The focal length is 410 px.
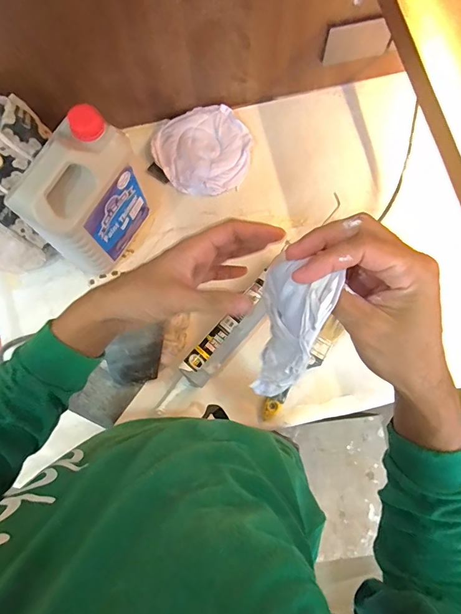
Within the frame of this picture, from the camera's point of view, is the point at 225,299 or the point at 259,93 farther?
the point at 259,93

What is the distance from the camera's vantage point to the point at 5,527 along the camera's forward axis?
26.7 centimetres

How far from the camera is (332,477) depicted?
1080 millimetres

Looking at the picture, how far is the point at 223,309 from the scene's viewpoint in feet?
1.093

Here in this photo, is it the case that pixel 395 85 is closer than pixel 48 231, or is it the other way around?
pixel 48 231

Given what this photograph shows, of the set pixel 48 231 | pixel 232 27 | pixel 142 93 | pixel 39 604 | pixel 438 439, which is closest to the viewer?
pixel 39 604

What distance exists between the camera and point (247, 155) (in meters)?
0.753

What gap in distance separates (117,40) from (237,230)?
0.455 meters

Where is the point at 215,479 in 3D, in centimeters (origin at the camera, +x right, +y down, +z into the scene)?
(-1.3, 15.1, 35.8)

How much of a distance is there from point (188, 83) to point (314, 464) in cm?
95.1

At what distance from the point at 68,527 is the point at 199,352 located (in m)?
0.392

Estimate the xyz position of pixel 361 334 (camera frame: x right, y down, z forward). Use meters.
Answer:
(0.088, 0.018, 0.274)

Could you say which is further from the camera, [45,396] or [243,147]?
[243,147]

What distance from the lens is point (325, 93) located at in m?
0.771

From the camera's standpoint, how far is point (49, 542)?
0.253 m

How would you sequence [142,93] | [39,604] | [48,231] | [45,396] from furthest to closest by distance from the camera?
[142,93] → [48,231] → [45,396] → [39,604]

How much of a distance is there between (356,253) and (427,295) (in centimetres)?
5.4

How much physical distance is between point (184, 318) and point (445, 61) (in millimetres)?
542

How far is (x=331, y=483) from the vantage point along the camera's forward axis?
42.47 inches

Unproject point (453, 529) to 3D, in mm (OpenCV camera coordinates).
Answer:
(170, 170, 312)

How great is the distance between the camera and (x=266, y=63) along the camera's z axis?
695mm

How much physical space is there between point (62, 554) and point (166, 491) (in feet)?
0.299

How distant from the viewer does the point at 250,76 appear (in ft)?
2.350
